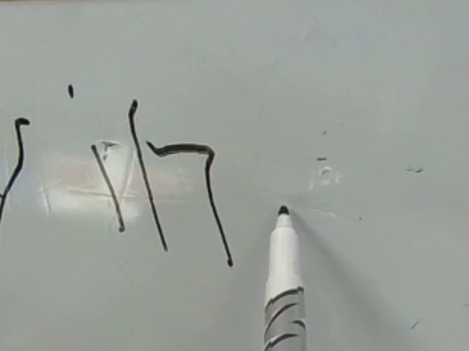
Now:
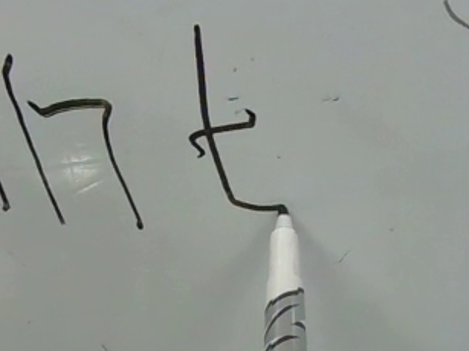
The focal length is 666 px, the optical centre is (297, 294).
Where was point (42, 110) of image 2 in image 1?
[157, 150]
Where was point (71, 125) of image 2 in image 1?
[179, 166]
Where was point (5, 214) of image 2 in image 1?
[120, 234]
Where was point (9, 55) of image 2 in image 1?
[135, 101]
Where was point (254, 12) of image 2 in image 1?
[347, 81]
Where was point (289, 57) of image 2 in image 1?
[376, 125]
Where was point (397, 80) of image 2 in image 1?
out of view
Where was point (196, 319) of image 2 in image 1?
out of view
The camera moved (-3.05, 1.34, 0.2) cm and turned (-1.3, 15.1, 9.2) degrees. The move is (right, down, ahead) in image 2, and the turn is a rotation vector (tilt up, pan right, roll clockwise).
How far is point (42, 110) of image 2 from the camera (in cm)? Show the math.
Same point in image 1: (157, 150)
Lens distortion: small
With the camera's turn undone = (157, 150) rotated by (1.3, -15.1, -9.2) degrees = (-69, 160)
Disparity in x = -69 - 42 = -111 px
Pixels from centre = -69 - 297 = -366 px
Depth = (focal length * move right - pixels from centre * move ahead) / disparity = (666 * (-3.05) - (-366) * 0.2) / (-111) = (-2031.3 - (-73.2)) / (-111) = -1958.1 / (-111) = 17.6 cm
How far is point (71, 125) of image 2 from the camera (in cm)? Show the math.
Same point in image 1: (179, 166)
Lens distortion: small
With the camera's turn undone = (179, 166) rotated by (1.3, -15.1, -9.2) degrees = (-39, 175)
Disparity in x = -39 - 71 = -110 px
Pixels from centre = -39 - 297 = -336 px
Depth = (focal length * move right - pixels from centre * move ahead) / disparity = (666 * (-3.05) - (-336) * 0.2) / (-110) = (-2031.3 - (-67.2)) / (-110) = -1964.1 / (-110) = 17.9 cm
